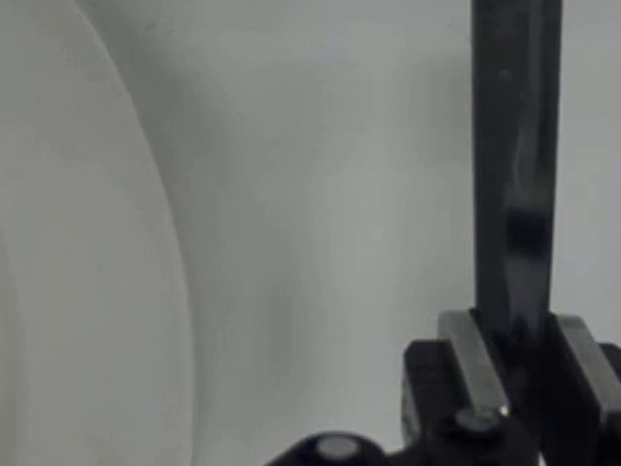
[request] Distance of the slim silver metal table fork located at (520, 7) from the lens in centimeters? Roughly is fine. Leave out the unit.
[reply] 16
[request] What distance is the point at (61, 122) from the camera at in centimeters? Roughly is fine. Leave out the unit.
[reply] 19
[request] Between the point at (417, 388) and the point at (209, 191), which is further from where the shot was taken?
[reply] point at (209, 191)
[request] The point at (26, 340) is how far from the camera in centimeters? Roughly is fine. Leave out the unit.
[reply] 20
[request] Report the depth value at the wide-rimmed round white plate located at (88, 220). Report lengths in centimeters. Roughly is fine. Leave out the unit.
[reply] 20
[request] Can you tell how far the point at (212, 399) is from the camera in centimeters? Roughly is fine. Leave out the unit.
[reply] 22
